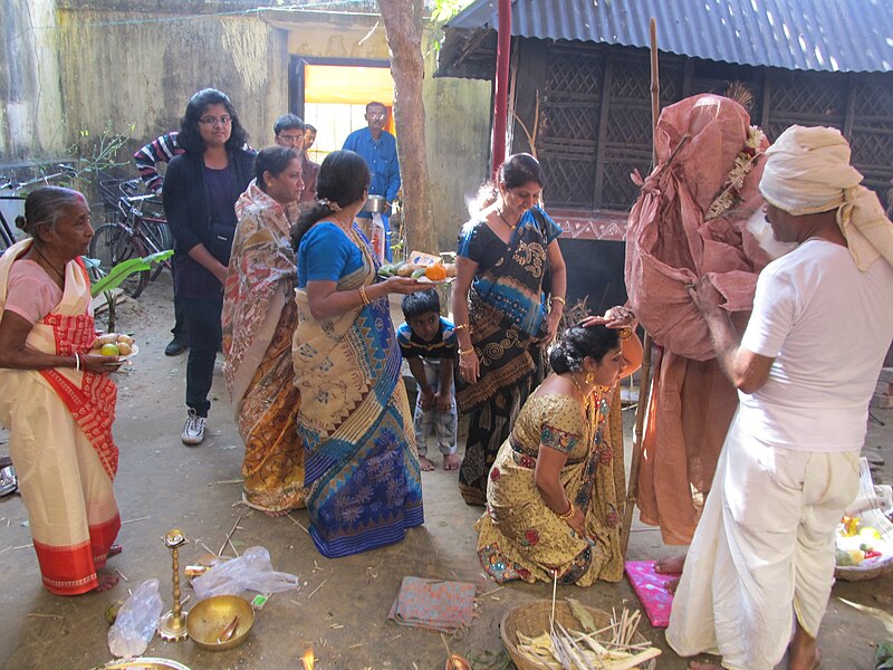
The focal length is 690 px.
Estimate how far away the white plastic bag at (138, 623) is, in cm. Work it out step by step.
Edges: (156, 579), (118, 657)
Physical size ≈ 34.9 cm
Size in the image = √((156 - 118)² + (657 - 579)²) = 87 px
Distance = focal length · physical size / size in the image = 690 · 34.9 / 87 = 276.8 cm
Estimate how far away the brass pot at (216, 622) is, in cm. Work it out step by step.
Edges: (185, 622), (254, 622)
Physical size ≈ 27.5 cm
Size in the image = 254 - 185 = 69 px
Distance = focal length · physical size / size in the image = 690 · 27.5 / 69 = 275.0 cm
